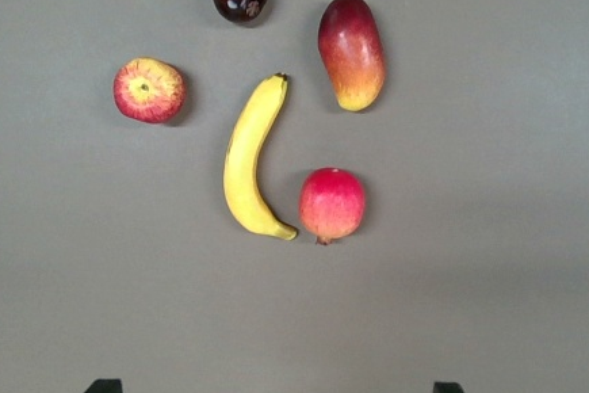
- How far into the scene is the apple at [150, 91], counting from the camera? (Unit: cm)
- 56 centimetres
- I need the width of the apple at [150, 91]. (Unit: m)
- 0.08 metres
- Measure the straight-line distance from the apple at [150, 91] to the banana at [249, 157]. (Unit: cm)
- 13 centimetres
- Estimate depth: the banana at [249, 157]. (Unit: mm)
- 591 millimetres
